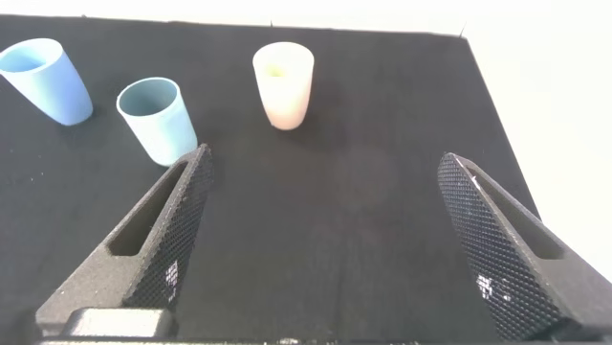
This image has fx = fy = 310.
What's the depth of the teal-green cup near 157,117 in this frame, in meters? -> It's 0.351 meters away.
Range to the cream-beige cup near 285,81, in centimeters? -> 38.8 centimeters or so.
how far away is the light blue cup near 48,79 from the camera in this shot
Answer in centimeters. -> Maybe 40.6 centimeters.
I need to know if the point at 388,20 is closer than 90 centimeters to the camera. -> yes
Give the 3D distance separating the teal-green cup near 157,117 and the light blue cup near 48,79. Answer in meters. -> I get 0.190 meters.
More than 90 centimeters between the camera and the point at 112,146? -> no
